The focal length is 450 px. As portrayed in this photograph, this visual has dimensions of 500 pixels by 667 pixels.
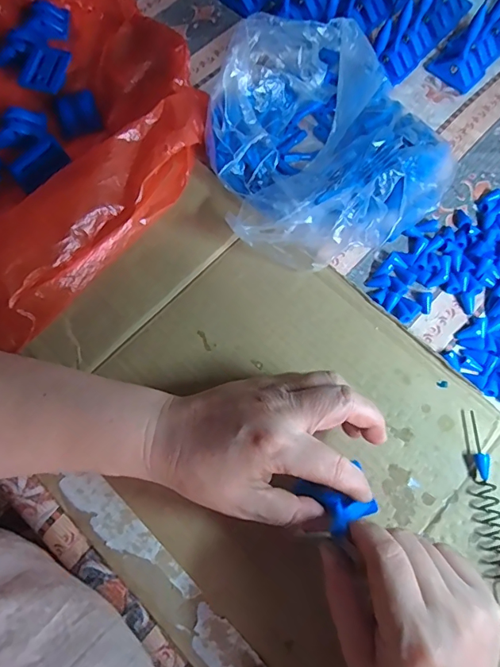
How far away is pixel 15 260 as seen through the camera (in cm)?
31.5

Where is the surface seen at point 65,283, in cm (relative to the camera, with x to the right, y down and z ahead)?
(-12.9, -3.5, 31.7)

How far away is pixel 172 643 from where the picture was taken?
0.27 m

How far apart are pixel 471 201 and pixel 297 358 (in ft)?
0.68

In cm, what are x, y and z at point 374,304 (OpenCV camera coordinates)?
(9.3, -2.2, 34.0)

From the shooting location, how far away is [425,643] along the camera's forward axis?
19.7cm

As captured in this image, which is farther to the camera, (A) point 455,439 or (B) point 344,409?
(A) point 455,439

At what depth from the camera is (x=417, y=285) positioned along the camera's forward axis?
1.145ft

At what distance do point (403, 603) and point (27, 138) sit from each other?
1.365ft

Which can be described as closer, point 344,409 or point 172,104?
point 344,409

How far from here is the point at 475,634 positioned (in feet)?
0.70

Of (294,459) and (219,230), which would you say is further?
(219,230)

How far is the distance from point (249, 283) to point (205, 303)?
0.04 meters

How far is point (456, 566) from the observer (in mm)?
242

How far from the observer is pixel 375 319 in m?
0.34

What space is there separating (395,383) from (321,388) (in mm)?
88

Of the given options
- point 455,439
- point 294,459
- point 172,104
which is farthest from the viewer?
point 172,104

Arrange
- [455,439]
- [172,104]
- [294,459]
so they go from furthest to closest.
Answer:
[172,104]
[455,439]
[294,459]

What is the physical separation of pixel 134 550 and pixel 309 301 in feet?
0.68

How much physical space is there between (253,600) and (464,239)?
30.2 centimetres

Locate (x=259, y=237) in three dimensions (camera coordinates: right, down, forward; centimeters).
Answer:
(0.7, -6.9, 32.9)

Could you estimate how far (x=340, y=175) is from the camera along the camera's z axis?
353 millimetres

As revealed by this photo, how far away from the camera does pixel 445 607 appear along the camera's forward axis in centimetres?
21.0
